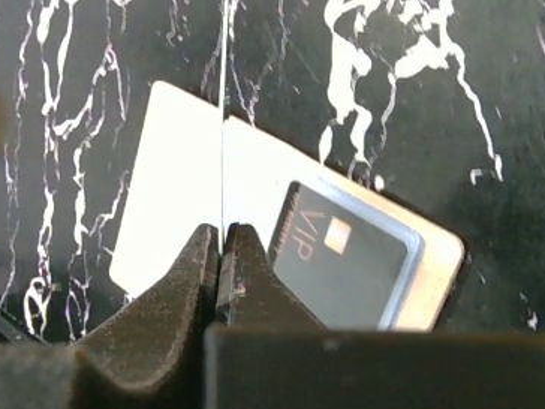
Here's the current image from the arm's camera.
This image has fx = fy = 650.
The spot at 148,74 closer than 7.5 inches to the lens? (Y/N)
N
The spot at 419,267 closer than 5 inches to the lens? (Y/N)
N
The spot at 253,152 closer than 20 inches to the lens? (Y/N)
Y
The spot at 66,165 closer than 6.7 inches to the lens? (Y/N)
N
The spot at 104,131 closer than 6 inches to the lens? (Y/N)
N
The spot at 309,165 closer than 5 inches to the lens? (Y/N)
N
